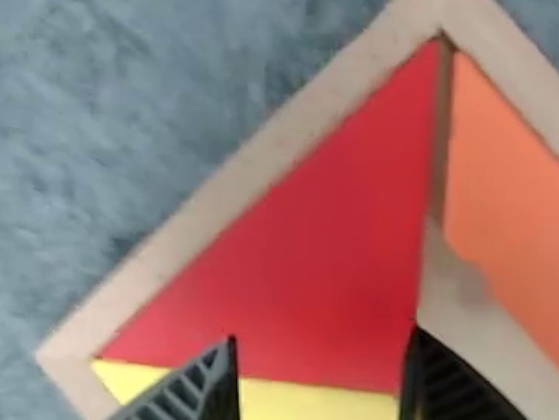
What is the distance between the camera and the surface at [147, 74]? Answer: 5.9 inches.
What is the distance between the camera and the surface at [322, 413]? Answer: 5.4 inches.
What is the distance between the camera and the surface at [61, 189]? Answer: 6.3 inches.
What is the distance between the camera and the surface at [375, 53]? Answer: 5.2 inches.
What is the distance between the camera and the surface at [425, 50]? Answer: 5.1 inches.
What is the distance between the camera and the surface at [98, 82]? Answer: 6.0 inches.
